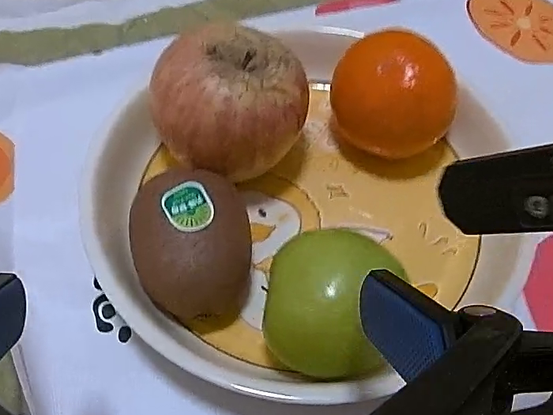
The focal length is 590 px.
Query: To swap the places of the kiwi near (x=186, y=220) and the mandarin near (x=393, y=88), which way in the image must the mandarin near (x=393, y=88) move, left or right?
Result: Left.
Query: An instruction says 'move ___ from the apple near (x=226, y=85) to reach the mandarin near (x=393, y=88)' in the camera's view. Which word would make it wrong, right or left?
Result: Left.
